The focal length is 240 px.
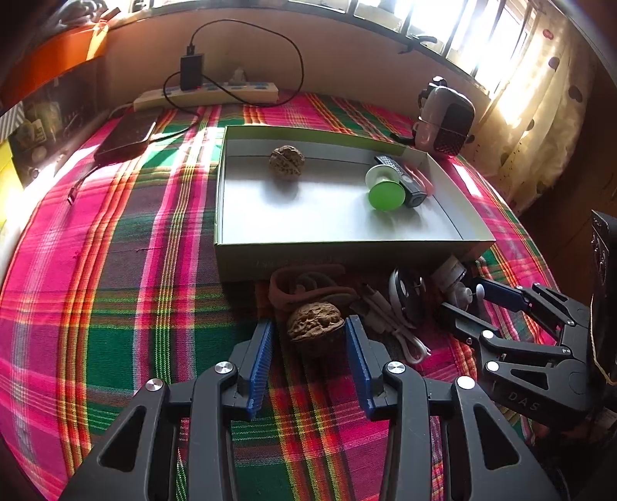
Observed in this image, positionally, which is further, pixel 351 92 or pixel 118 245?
pixel 351 92

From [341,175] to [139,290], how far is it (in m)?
0.205

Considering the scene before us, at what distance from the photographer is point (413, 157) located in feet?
0.839

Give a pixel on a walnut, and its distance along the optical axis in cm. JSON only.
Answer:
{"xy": [315, 322], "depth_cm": 11.2}

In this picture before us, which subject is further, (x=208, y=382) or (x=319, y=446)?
(x=319, y=446)

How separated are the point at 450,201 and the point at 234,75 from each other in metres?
0.405

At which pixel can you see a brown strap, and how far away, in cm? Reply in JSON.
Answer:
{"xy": [305, 285], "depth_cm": 13.1}

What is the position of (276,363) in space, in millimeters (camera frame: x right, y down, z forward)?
(-17, 54, 117)

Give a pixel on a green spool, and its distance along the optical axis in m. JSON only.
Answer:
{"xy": [386, 191], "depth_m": 0.191}

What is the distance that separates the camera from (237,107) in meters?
0.307

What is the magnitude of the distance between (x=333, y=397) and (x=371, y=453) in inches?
1.64

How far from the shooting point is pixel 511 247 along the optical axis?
25.2cm

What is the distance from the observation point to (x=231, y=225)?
161mm

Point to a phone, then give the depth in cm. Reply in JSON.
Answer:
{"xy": [127, 137], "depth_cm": 19.4}

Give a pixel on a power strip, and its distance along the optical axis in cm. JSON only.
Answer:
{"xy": [208, 94], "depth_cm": 29.2}

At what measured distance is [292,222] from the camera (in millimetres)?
176

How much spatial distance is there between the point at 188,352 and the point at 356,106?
54.1 centimetres

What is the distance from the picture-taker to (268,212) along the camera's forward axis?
0.177 m

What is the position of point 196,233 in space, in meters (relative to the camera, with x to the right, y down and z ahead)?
(-0.078, -0.020, 0.154)

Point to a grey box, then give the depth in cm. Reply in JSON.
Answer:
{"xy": [347, 249], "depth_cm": 13.1}

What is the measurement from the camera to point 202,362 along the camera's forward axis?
108 mm

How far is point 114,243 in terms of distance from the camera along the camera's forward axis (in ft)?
0.434
